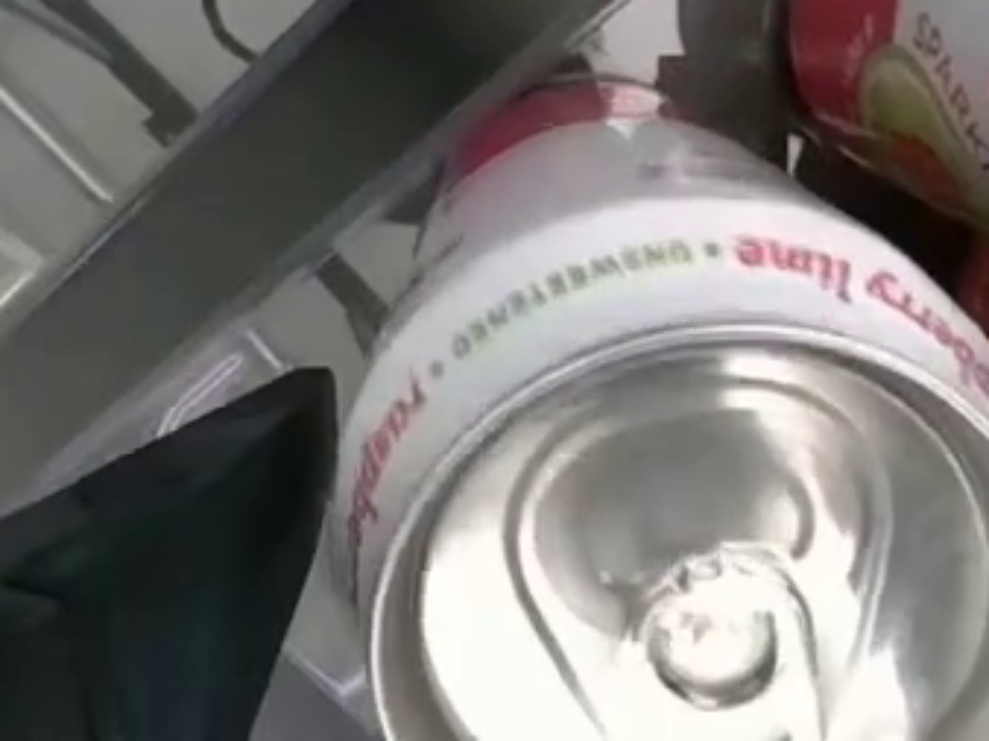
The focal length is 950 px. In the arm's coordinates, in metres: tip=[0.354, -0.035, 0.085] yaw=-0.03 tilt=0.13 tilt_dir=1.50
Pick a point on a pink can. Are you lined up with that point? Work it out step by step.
Pink can: pixel (697, 496)
Going straight down, the gripper lands at: (647, 399)
Gap right in the image ≈ 0.001 m
Gap up in the image ≈ 0.005 m (measured parallel to the ground, though from here the point appears below the landing spot)
Image right, in the arm's axes = (cos(yaw), sin(yaw)) = (cos(-0.03), sin(-0.03)) = (1.000, -0.030)
Image up, in the arm's axes = (-sin(yaw), cos(yaw)) = (0.030, 1.000)
Move = gap right × image right + gap up × image up = 0.001 × (1.000, -0.030) + 0.005 × (0.030, 1.000) = (0.001, 0.005) m
Goal = tip + move = (0.354, -0.035) + (0.001, 0.005) = (0.355, -0.030) m
Length of the move = √(0.001² + 0.005²) = 0.005 m
Lined up (within 0.02 m)? 0.005 < 0.02, so yes
